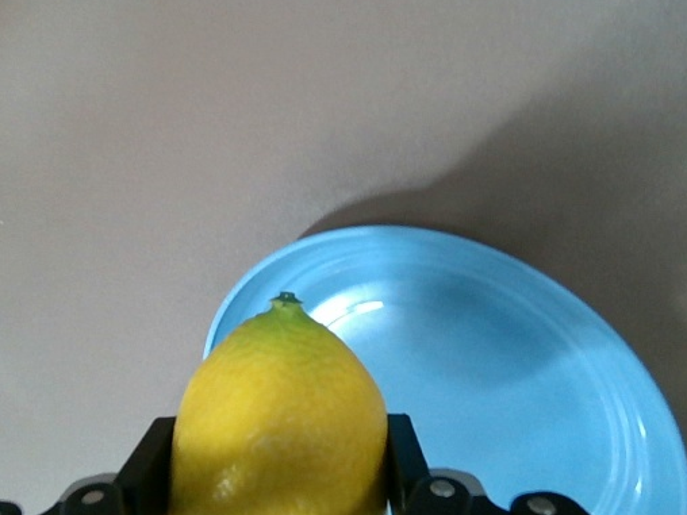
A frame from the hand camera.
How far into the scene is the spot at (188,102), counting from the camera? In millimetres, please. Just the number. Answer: 233
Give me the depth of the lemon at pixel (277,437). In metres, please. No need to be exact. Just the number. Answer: 0.12
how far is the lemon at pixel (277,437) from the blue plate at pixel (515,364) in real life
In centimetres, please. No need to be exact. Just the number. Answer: 12
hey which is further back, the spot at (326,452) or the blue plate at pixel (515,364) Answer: blue plate at pixel (515,364)
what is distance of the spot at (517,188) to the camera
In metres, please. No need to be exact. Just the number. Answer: 0.19
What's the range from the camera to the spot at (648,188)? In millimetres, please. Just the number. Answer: 177
